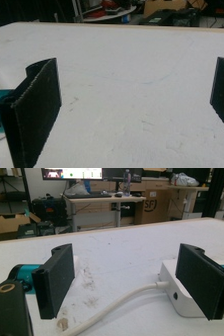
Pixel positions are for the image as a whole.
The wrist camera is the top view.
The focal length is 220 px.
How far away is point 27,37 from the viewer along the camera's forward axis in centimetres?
53.9

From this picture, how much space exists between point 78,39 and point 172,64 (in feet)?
0.75

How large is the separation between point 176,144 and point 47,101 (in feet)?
0.42

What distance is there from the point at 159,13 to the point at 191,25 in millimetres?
281

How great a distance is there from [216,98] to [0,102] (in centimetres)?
9.4

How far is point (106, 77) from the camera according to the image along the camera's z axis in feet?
0.99

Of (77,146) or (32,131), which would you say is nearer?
(32,131)

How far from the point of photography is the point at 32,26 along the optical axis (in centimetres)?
62.8

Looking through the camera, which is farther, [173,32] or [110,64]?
[173,32]

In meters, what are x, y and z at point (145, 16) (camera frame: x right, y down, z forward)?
(0.393, -0.792, 2.572)

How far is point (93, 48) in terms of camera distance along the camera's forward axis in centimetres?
40.4

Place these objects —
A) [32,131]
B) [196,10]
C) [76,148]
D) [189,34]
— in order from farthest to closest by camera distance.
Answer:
[196,10] → [189,34] → [76,148] → [32,131]

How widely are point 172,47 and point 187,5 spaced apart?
2252mm

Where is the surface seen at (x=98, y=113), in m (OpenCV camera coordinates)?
(-0.014, 0.032, 0.236)

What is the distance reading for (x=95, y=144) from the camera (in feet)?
0.65

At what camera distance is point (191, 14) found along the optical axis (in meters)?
1.70

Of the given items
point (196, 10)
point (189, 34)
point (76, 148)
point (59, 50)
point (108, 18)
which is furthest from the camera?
point (108, 18)

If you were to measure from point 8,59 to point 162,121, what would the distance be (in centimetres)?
33.9

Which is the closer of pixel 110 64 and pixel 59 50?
pixel 110 64

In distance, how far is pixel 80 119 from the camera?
0.23 metres

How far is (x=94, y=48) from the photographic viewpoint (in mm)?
407

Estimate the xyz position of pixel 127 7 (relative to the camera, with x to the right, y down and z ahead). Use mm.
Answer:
(212, -1064, 3053)

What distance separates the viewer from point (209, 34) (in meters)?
0.38
